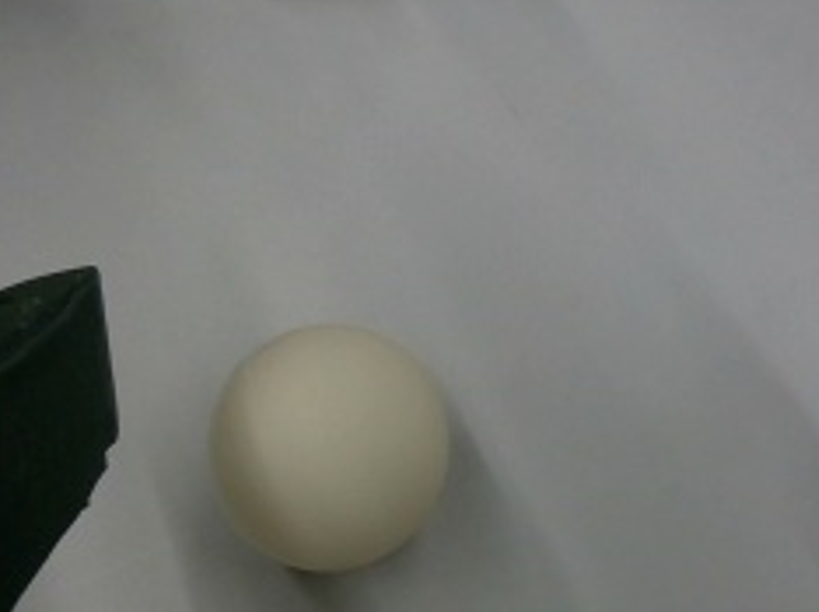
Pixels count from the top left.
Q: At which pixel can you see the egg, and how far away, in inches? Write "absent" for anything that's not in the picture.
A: x=330, y=445, 4.5 inches
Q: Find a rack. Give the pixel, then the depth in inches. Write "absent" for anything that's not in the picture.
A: absent
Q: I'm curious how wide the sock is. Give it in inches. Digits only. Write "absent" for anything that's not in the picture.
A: absent
